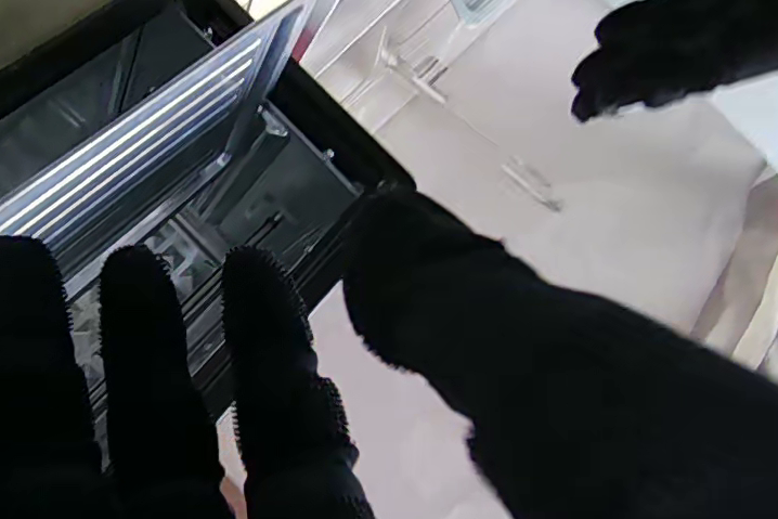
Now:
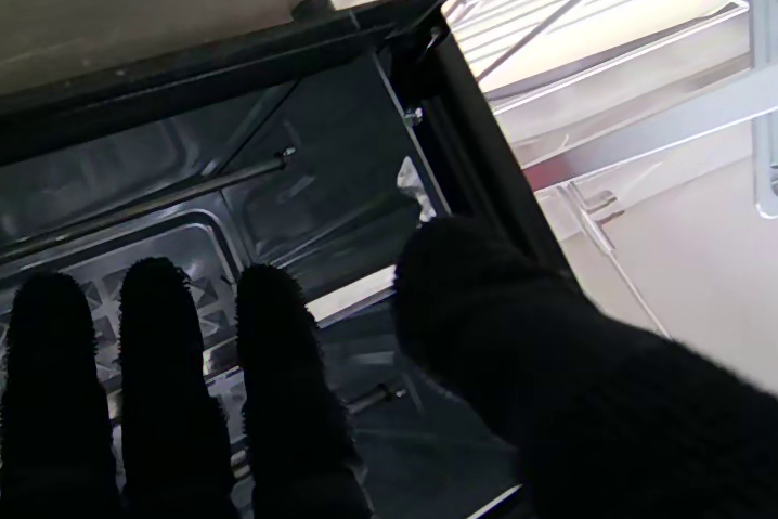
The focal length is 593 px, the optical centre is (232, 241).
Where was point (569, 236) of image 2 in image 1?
[407, 102]
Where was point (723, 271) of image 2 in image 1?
[534, 87]
